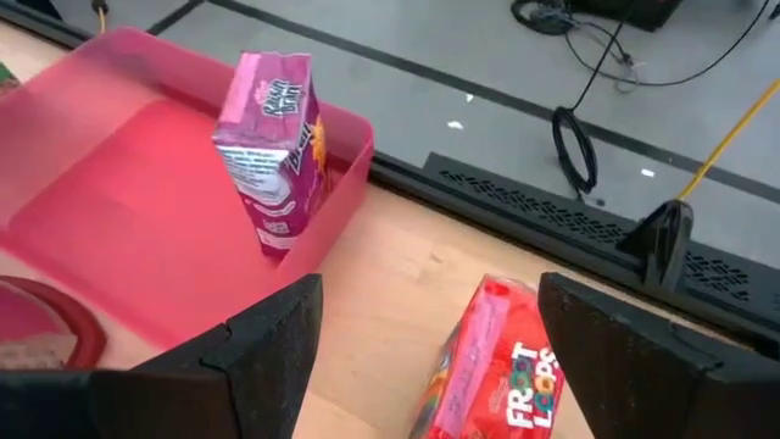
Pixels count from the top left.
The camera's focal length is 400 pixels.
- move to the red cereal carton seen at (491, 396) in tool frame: right: 1.0 inches, down: 1.9 inches, forward: 0.4 inches
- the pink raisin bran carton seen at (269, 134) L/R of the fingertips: left
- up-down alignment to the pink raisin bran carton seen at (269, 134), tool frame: up: 1.1 inches
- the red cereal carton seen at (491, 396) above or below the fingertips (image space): below
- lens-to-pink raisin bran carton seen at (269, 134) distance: 7.6 inches
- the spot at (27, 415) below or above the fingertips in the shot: below
